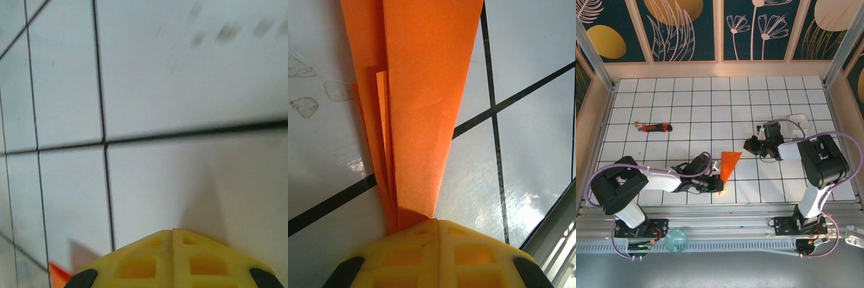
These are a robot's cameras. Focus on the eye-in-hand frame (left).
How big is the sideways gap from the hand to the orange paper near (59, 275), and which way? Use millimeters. Roughly 80 millimeters to the left.
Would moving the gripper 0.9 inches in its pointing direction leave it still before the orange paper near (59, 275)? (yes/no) yes
